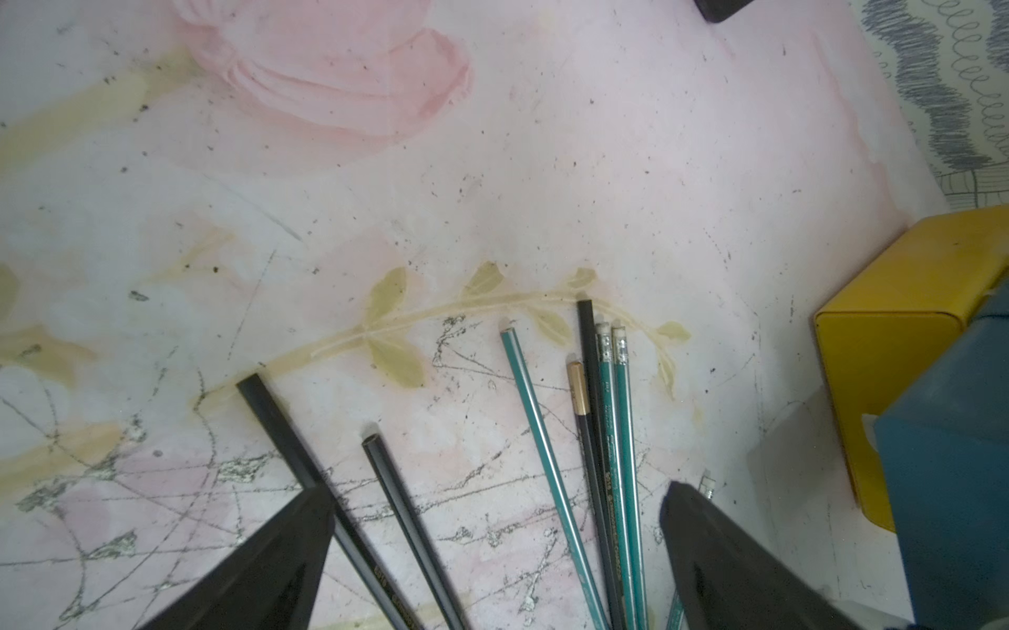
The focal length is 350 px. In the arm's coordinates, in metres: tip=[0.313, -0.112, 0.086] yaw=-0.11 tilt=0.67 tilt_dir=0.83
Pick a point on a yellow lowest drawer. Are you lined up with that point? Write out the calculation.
Yellow lowest drawer: at (895, 318)
Going straight down, the gripper lands at: (431, 436)
Gap right in the picture ≈ 0.289 m
Gap up in the picture ≈ 0.049 m
Picture right, in the arm's axes = (cos(yaw), sin(yaw)) = (cos(-0.11), sin(-0.11)) = (0.994, -0.110)
Picture up, in the arm's axes = (-sin(yaw), cos(yaw)) = (0.110, 0.994)
Move = gap right × picture right + gap up × picture up = 0.289 × (0.994, -0.110) + 0.049 × (0.110, 0.994) = (0.293, 0.017) m
Goal = tip + move = (0.313, -0.112) + (0.293, 0.017) = (0.606, -0.095) m
Length of the move = √(0.293² + 0.017²) = 0.293 m
Lined up (within 0.02 m)? 0.293 ≥ 0.02, so no
